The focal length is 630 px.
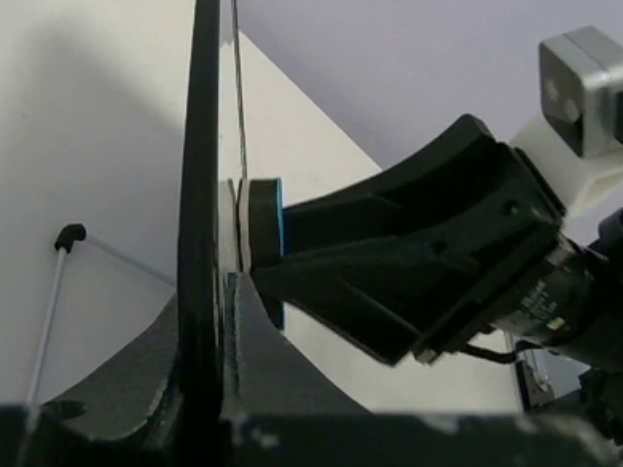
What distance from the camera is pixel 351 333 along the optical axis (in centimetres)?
29.0

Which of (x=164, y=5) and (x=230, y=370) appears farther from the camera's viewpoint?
(x=164, y=5)

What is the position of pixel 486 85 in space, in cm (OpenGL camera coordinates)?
(23.4, 20.0, -86.4)

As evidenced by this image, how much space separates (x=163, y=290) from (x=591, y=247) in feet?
0.853

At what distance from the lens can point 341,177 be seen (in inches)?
30.52

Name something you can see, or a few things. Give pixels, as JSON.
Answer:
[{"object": "board", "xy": [212, 66]}]

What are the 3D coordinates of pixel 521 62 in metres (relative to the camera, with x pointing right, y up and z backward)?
(0.273, 0.224, -0.843)

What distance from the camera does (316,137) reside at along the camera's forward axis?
0.789 meters

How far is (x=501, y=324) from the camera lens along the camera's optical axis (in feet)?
0.953

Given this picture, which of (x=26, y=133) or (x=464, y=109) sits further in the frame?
(x=464, y=109)

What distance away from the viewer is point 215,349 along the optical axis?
95 mm

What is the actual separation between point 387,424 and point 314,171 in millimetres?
699

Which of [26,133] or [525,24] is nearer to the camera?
[26,133]

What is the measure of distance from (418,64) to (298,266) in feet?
2.151

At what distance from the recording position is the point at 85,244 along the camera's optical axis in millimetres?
393

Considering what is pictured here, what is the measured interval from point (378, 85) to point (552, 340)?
0.623m

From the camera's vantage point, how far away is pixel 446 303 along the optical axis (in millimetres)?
278

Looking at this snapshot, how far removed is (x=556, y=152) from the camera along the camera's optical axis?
27.6 centimetres
